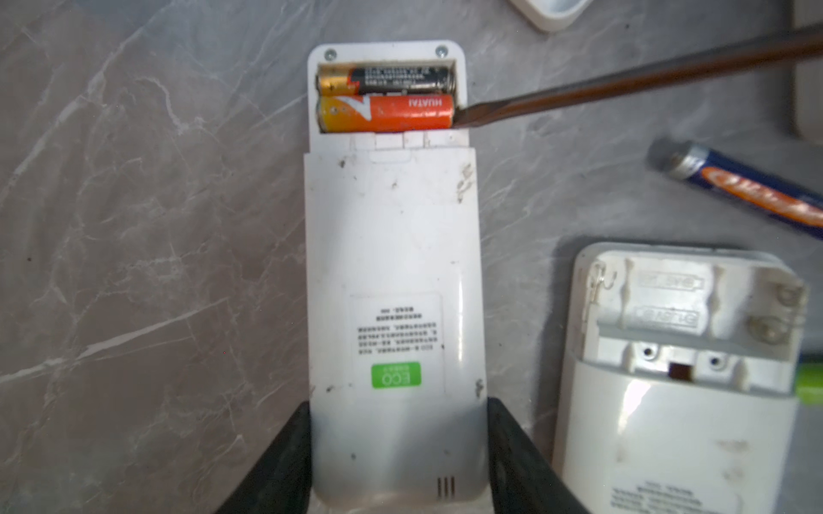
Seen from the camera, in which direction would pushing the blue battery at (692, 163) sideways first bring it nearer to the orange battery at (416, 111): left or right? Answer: left
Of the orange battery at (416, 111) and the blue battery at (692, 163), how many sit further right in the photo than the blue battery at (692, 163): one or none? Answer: none
